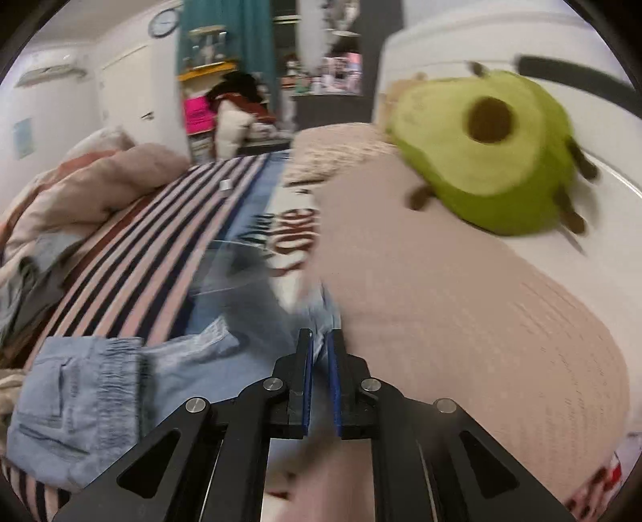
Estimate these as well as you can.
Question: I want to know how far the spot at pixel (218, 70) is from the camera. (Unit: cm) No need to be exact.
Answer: It's roughly 173 centimetres from the lens.

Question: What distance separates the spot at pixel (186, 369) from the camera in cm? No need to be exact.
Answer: Roughly 22 centimetres.

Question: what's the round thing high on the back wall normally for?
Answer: telling the time

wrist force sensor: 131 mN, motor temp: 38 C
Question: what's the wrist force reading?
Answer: 131 mN

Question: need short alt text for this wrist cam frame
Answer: Robot gripper over denim clothing on a bed, avocado plush nearby

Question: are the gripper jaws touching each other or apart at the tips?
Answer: slightly apart

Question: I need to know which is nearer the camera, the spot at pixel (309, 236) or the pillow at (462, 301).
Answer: I'd say the pillow at (462, 301).

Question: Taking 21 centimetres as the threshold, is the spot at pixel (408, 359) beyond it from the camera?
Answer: no

